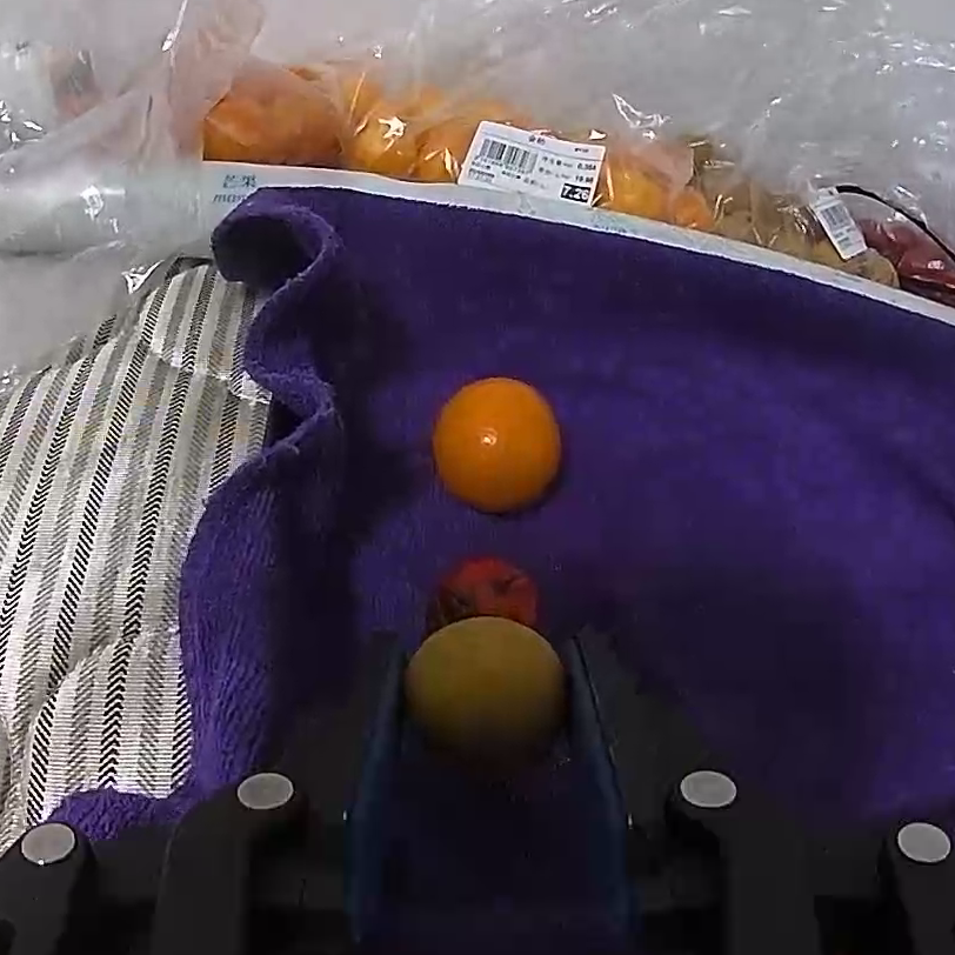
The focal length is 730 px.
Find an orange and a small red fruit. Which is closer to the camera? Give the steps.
Orange: at (498, 442), depth: about 16.7 cm
Small red fruit: at (489, 592), depth: about 14.4 cm
Compare the depths: 14.4 < 16.7
Closer: small red fruit
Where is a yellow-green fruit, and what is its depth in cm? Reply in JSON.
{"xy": [486, 695], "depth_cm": 10.6}
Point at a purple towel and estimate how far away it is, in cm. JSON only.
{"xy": [730, 419], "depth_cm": 23.1}
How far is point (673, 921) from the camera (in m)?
0.06
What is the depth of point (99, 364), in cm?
19.7
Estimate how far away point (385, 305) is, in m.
0.21
